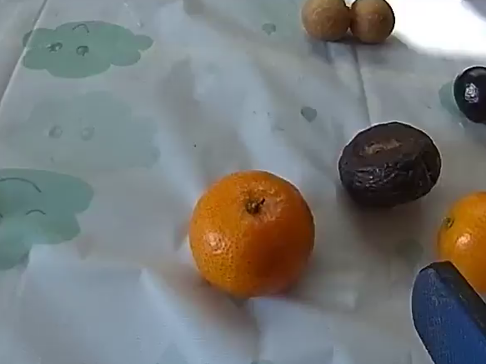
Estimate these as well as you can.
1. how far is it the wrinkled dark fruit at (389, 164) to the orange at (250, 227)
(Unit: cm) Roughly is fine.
About 5 centimeters apart.
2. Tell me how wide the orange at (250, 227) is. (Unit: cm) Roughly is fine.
It's about 4 centimeters across.
